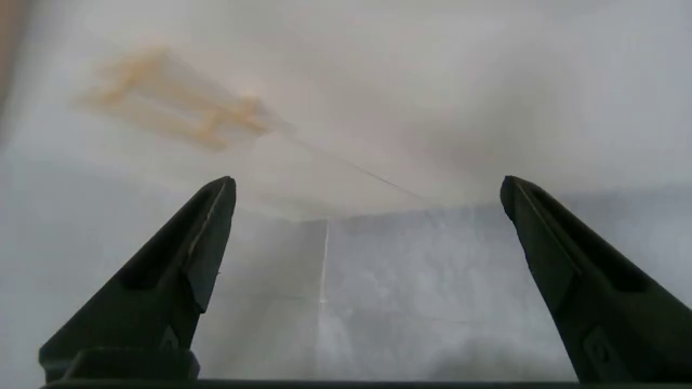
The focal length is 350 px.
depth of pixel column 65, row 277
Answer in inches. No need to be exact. It's 25 inches away.
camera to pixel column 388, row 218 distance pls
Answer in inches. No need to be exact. Pixel column 388, row 218 sits about 28 inches away.
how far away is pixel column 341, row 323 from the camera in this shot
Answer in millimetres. I'd say 987 millimetres.
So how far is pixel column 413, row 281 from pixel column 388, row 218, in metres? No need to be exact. I get 0.25 metres.
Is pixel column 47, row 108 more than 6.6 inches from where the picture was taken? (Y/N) Y
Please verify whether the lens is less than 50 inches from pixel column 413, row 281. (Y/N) Y
